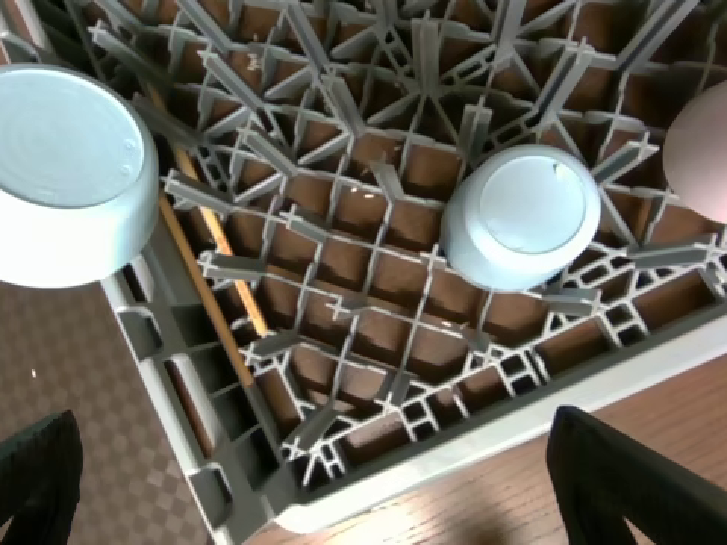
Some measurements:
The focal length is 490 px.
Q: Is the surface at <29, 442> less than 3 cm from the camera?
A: No
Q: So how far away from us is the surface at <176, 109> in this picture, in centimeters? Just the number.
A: 35.5
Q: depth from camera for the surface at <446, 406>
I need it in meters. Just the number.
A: 0.319
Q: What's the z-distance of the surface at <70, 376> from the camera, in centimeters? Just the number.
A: 36.5
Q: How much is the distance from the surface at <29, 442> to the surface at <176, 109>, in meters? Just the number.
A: 0.330
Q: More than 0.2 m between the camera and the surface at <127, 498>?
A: Yes
